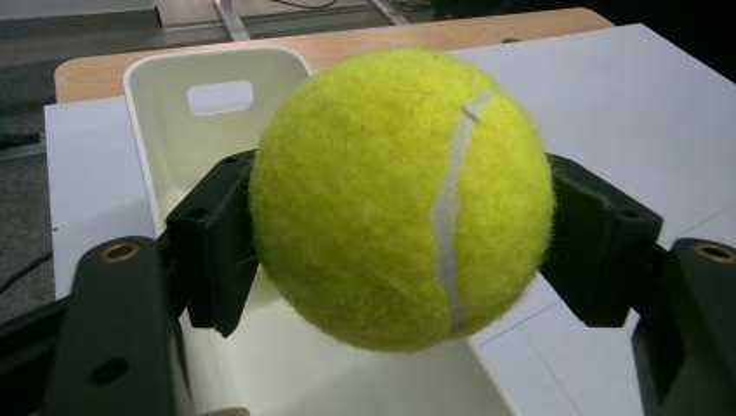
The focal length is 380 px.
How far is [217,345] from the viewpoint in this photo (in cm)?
21.3

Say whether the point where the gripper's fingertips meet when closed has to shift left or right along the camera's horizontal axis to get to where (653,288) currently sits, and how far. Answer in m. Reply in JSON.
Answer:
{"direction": "right", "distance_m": 0.052}

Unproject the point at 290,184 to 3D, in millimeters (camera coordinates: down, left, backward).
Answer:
(-4, 12, -60)

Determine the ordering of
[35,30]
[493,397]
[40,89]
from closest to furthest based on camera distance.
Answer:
[493,397] → [40,89] → [35,30]

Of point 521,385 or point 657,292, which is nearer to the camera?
point 657,292

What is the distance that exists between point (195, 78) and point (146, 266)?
200 millimetres

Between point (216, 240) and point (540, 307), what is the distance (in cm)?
24.6

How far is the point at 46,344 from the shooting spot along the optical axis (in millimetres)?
65

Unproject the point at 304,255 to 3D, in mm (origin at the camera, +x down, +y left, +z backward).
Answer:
(8, 10, -61)

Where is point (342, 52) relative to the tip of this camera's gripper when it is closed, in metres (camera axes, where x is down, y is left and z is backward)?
(-0.185, 0.036, -0.351)

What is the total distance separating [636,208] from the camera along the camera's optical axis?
7.6cm

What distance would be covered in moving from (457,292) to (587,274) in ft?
0.132

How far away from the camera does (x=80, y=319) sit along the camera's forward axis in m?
0.057

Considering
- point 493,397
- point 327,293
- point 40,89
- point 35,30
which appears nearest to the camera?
point 327,293

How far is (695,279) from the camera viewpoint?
63mm

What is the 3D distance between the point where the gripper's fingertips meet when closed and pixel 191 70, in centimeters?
18.4

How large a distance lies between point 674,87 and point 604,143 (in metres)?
0.218

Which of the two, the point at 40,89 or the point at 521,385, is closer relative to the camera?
the point at 521,385

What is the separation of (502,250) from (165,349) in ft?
0.169

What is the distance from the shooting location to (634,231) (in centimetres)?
7.4

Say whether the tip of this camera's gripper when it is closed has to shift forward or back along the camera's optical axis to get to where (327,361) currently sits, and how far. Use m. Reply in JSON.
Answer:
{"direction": "forward", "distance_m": 0.109}

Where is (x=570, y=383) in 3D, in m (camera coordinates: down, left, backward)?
(0.109, -0.125, -0.231)

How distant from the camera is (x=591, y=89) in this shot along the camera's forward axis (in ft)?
1.506

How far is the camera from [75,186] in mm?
264

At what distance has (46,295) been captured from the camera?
0.874 meters

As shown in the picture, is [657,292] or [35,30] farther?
[35,30]

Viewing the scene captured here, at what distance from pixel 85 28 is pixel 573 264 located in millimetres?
1990
